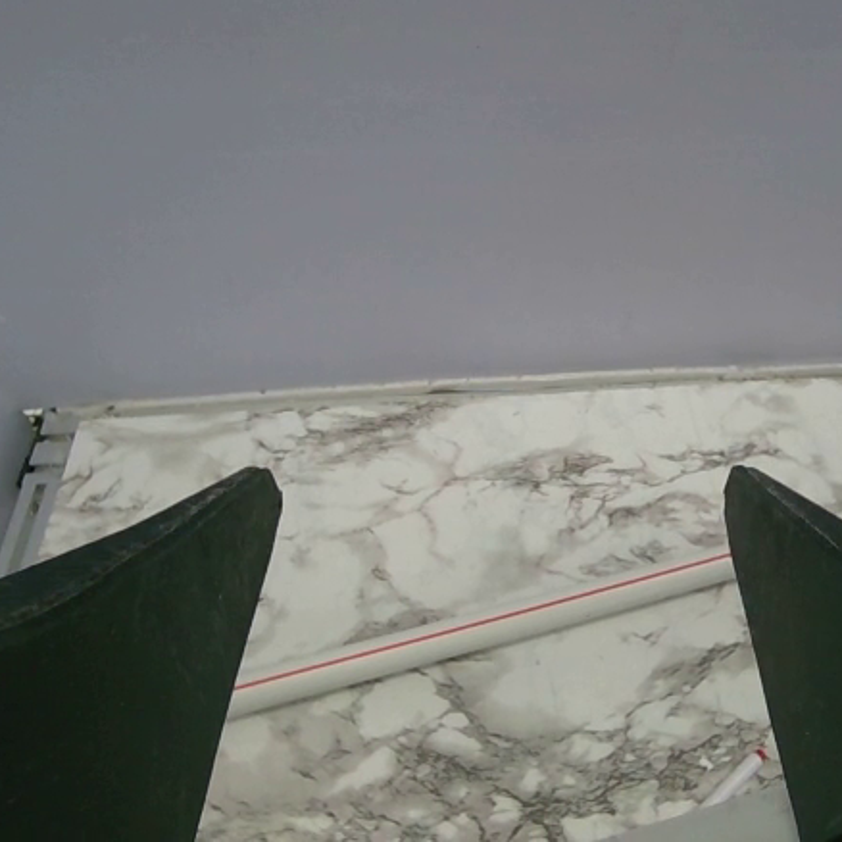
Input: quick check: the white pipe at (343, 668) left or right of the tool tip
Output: left
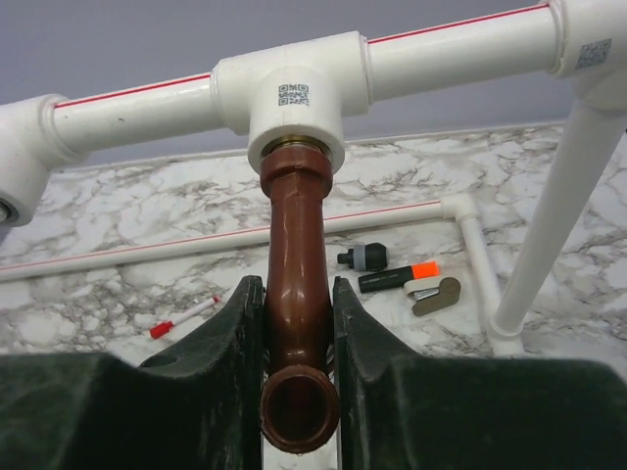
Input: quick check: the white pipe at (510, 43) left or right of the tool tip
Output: right
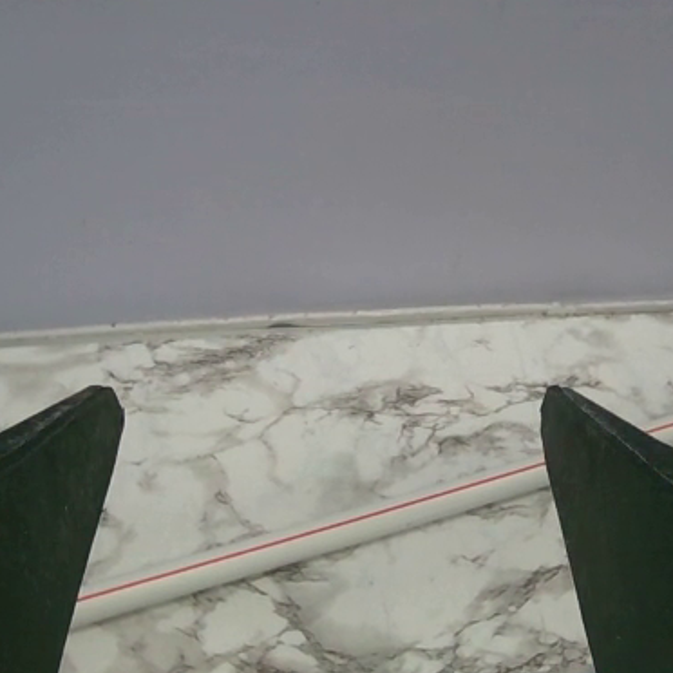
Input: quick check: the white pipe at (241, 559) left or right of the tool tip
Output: left
